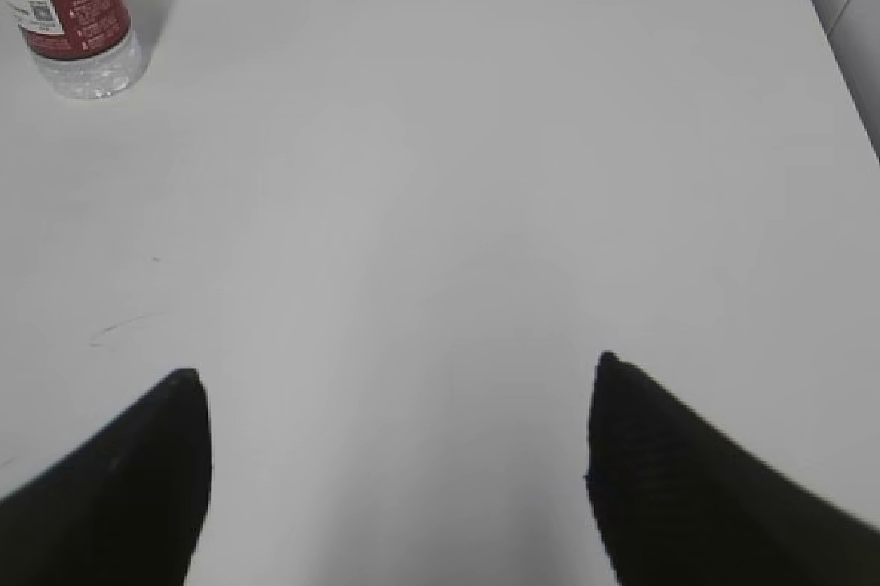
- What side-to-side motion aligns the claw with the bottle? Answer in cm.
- Maybe 17.8 centimetres to the left.
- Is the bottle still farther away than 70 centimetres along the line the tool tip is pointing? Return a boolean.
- false
